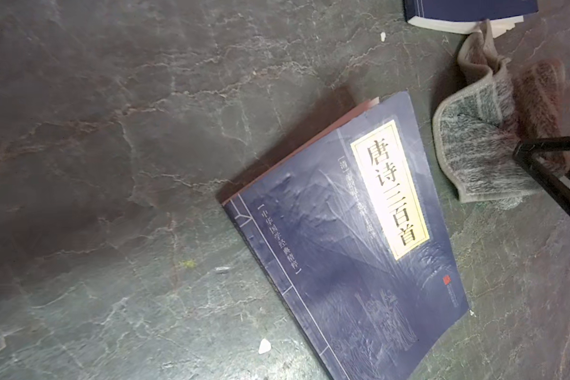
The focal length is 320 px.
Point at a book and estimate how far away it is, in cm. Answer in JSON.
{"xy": [337, 219], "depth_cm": 21.8}
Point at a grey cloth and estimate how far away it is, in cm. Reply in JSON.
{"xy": [504, 109], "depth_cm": 27.6}
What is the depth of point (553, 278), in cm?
38.0
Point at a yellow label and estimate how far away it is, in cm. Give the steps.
Position in the image: (378, 152)
Endpoints: (372, 131), (413, 248)
Apparent size = sqrt((413 - 372)^2 + (248 - 131)^2) = 124 px
Actual size ≈ 8.9 cm
Distance from the camera = focal length * actual size / apparent size = 320 * 8.9 / 124 = 23.0 cm
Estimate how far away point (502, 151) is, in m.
0.28
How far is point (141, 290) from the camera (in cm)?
17.2
